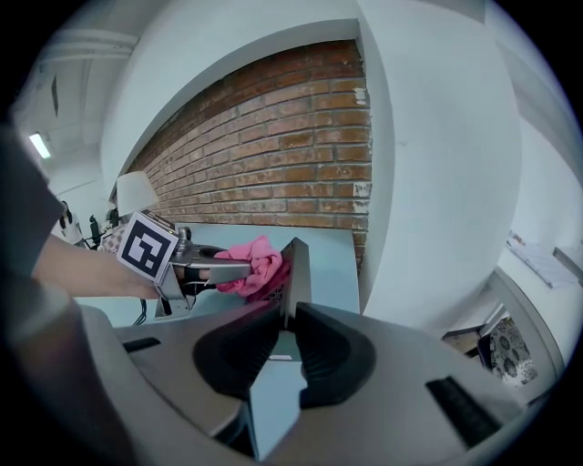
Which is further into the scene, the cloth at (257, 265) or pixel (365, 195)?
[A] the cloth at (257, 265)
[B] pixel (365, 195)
B
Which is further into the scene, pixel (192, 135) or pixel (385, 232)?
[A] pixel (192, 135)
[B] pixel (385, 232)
A
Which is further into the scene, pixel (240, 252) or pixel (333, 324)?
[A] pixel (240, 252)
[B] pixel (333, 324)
A
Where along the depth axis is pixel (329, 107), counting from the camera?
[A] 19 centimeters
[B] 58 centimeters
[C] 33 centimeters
C
